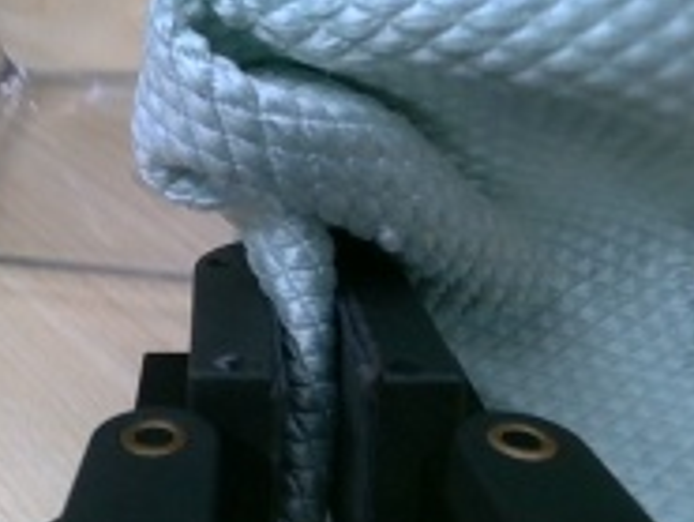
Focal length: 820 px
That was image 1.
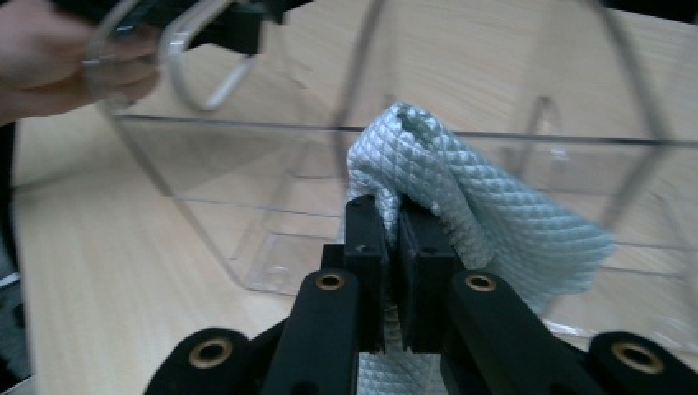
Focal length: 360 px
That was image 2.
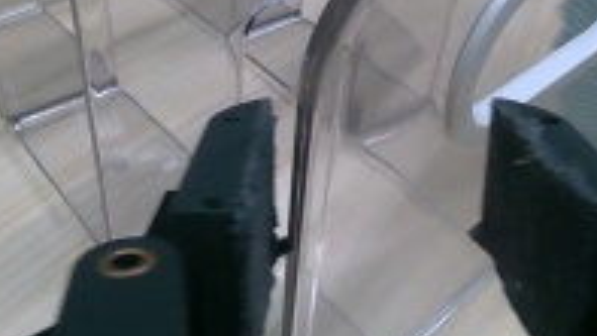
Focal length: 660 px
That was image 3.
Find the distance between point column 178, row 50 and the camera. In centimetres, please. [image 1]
roughly 7.8 cm
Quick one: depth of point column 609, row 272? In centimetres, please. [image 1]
roughly 10.5 cm
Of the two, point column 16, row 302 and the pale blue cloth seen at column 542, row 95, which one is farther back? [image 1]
point column 16, row 302
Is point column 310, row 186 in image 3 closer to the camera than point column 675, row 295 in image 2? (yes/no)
yes
